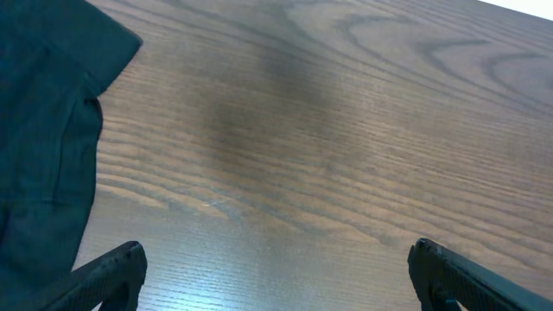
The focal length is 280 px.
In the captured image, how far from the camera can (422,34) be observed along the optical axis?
1.211 feet

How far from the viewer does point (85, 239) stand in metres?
0.26

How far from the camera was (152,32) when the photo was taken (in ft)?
1.03

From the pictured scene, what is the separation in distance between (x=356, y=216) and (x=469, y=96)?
22.3 cm

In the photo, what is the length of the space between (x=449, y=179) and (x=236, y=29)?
0.31m

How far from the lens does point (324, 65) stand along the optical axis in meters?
0.34

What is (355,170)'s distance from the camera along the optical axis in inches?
12.34

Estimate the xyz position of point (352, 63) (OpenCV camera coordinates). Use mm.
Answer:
(91, -114, 343)

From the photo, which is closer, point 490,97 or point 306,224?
point 306,224

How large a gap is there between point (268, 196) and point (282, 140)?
0.06 metres

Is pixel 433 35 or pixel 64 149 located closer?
pixel 64 149

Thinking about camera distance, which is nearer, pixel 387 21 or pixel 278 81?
pixel 278 81

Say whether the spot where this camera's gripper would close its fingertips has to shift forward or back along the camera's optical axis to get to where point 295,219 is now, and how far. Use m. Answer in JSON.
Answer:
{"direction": "forward", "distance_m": 0.197}

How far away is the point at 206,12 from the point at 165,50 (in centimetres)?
6.9

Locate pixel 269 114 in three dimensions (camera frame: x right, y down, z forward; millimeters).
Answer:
(-11, -47, 313)

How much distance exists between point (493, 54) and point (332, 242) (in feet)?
1.12

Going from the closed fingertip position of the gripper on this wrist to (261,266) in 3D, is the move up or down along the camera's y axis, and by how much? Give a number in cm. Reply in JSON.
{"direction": "down", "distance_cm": 7.5}

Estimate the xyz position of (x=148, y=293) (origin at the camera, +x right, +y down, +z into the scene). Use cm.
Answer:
(-12.0, 12.6, 25.6)

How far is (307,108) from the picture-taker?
321 millimetres

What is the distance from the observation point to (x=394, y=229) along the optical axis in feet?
1.00

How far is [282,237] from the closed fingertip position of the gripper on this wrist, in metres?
0.20

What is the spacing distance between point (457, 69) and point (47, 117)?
476 millimetres

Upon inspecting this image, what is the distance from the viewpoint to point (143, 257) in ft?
0.31

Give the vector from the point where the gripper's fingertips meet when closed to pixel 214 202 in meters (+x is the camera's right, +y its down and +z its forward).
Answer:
(-0.064, 0.013, 0.188)

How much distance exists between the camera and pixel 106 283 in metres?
0.07
